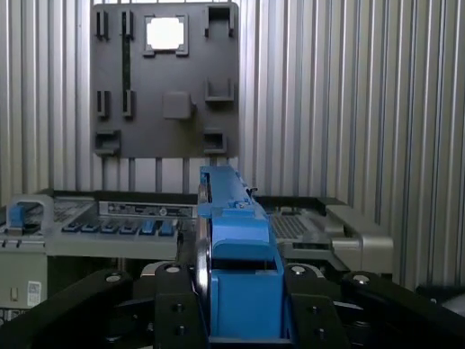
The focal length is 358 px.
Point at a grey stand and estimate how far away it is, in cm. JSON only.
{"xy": [162, 129], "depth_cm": 50.2}
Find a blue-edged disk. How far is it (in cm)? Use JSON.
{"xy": [235, 228], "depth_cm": 11.9}
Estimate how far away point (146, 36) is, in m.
0.487
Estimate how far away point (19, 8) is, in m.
0.507
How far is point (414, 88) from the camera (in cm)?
49.7
